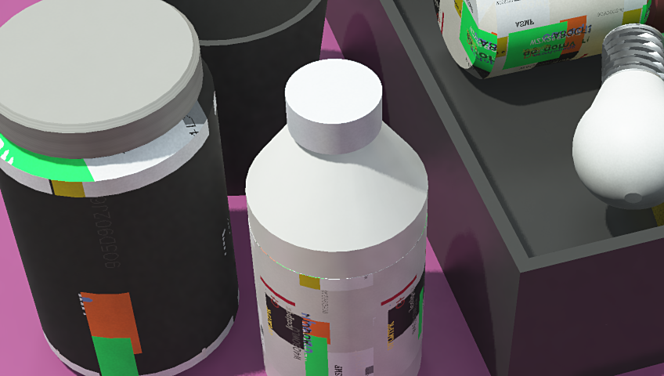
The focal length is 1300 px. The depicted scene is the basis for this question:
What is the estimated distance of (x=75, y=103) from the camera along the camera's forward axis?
1.313 ft

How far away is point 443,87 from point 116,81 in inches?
8.82

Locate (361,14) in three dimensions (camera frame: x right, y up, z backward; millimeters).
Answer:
(13, 75, -563)

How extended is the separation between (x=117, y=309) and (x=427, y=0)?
264 millimetres

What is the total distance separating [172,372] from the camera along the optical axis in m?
0.48

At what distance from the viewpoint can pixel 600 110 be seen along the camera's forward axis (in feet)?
1.60

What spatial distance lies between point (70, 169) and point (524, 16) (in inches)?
8.91

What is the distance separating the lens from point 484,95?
0.59 metres

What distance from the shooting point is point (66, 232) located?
1.389ft

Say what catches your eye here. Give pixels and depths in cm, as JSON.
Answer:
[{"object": "bottle", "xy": [338, 232], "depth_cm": 40.7}]

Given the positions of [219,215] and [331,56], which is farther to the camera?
[331,56]

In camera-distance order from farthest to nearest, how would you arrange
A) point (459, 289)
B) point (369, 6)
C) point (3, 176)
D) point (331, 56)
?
point (331, 56) > point (369, 6) > point (459, 289) > point (3, 176)

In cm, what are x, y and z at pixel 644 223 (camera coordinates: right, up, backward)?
(12.9, -1.5, -53.5)

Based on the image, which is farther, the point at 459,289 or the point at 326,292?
the point at 459,289

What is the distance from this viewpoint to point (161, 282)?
1.465ft

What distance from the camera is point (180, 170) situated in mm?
419

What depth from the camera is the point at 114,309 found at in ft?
1.48

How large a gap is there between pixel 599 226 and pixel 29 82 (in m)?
0.25
